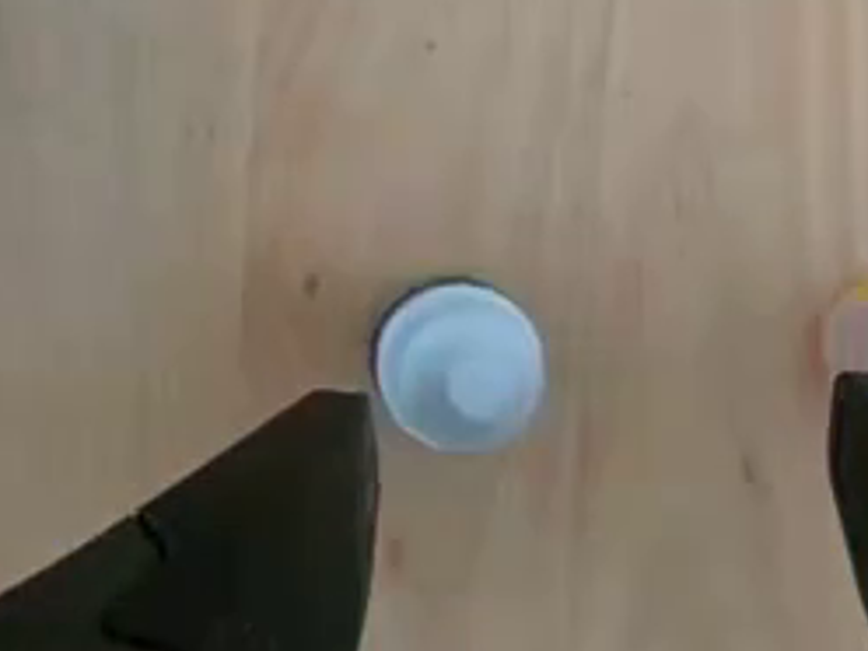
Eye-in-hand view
> Estimate depth: the dropper bottle @ [456, 365].
Options: 2.5 inches | 5.2 inches
5.2 inches
> the dropper bottle @ [456, 365], width
Options: 0.8 inches | 0.4 inches
0.8 inches
